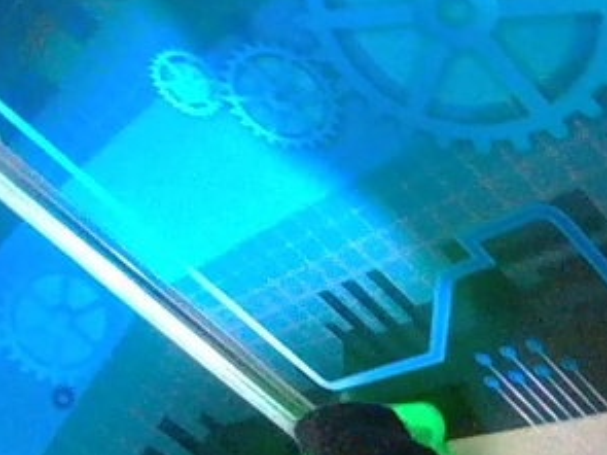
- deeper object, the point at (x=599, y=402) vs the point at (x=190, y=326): The point at (x=190, y=326).
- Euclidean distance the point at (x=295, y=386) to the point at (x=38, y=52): 57cm.
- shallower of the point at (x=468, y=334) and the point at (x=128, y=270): The point at (x=468, y=334).
